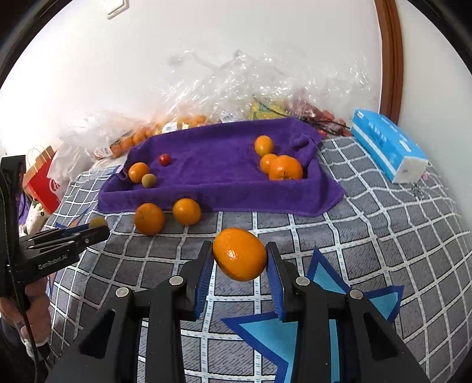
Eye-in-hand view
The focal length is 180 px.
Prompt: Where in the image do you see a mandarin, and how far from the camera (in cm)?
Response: (x=239, y=254), 10.1cm

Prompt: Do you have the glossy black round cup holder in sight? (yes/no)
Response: No

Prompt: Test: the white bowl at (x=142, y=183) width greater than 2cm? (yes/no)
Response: The camera can't see the white bowl from here.

